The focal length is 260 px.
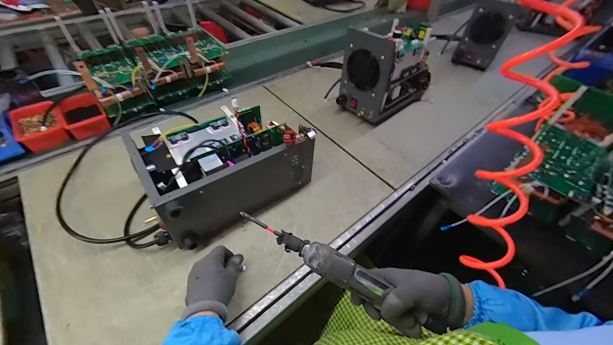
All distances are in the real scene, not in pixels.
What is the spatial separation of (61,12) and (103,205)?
4.245 feet

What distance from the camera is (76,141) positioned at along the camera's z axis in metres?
0.707

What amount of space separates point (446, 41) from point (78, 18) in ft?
5.768

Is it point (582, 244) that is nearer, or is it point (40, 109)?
point (582, 244)

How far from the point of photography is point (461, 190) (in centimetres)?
63.0

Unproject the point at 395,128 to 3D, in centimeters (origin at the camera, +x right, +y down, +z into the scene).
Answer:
(28.1, -14.0, 81.5)

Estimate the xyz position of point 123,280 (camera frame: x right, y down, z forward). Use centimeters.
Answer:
(-33.7, 19.9, 47.5)

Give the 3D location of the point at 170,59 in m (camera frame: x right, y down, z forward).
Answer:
(-0.386, -0.321, 0.733)

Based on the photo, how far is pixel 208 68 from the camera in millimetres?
813

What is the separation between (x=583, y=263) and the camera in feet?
1.652

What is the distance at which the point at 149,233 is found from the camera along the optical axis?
531 millimetres

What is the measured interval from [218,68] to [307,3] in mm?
1036

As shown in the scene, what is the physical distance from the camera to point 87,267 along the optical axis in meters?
0.487

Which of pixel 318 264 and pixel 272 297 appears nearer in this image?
pixel 318 264

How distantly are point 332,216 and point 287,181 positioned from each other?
0.140 m

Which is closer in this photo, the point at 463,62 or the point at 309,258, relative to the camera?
the point at 309,258

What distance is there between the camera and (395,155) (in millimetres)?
733

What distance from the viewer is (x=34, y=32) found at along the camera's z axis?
1.160 metres

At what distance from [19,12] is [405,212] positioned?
1.931 m

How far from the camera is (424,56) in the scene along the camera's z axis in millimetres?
807

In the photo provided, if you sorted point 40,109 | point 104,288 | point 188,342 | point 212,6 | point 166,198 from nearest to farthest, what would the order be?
point 188,342 → point 166,198 → point 104,288 → point 40,109 → point 212,6

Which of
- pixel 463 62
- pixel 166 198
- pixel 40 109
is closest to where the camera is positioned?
pixel 166 198

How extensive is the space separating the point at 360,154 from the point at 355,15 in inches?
51.60
